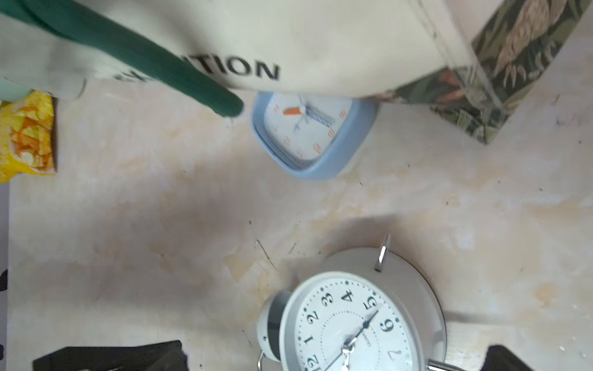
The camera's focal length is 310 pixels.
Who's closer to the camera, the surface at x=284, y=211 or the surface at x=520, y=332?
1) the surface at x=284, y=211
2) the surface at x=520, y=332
2)
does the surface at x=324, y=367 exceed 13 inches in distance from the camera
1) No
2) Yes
1)
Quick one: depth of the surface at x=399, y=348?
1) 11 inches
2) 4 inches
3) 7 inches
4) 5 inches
3)
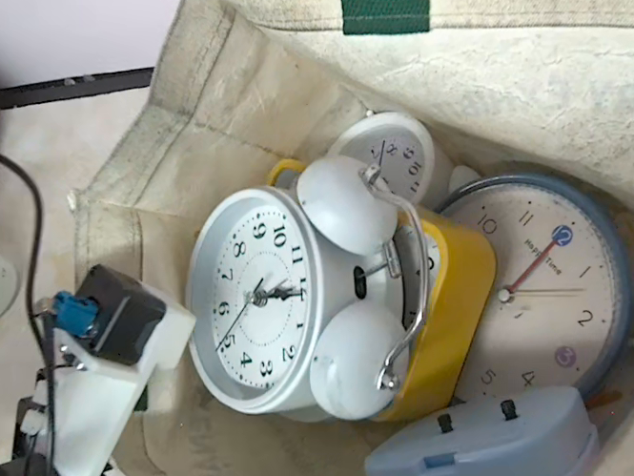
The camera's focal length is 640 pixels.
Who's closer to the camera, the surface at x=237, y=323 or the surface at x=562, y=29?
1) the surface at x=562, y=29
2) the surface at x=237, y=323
1)
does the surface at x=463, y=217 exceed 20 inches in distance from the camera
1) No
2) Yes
1)
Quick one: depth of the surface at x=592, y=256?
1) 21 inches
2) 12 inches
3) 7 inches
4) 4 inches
2)
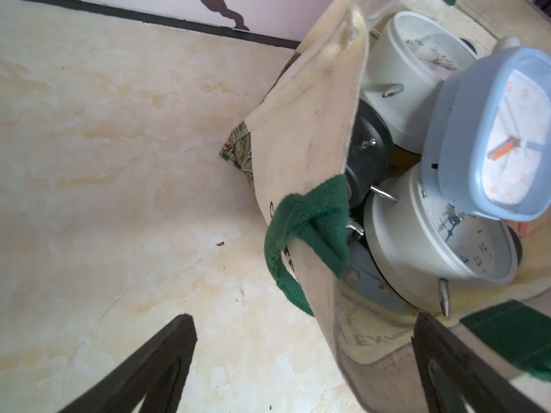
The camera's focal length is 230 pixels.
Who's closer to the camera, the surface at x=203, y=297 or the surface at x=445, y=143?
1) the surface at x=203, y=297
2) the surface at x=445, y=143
2)
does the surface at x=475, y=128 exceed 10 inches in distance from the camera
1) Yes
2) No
2)
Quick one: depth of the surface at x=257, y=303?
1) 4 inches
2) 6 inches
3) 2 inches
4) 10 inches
4)
